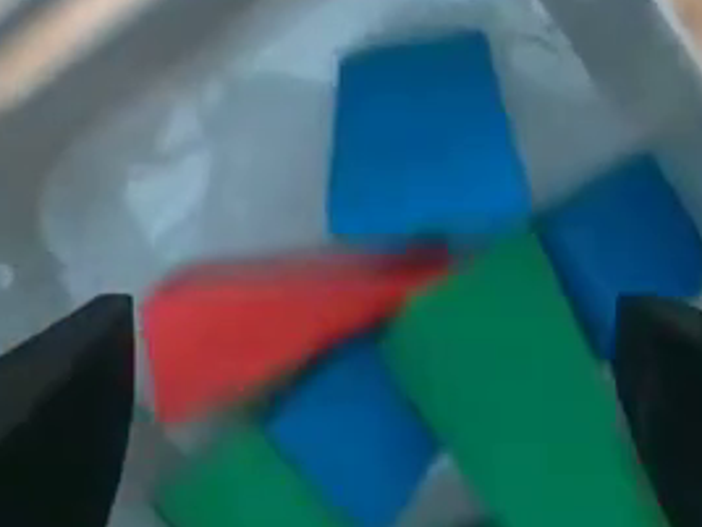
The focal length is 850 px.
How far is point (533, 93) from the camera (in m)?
0.178
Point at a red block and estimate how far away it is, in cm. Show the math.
Pixel: (242, 321)
Endpoints: (151, 358), (440, 249)
Apparent size = √((440 − 151)² + (358 − 249)²) = 309 px
True size ≈ 6.4 cm
Distance from the camera = focal length × true size / apparent size = 850 × 6.4 / 309 = 17.6 cm
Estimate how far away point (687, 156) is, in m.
0.148
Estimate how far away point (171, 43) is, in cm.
17.4
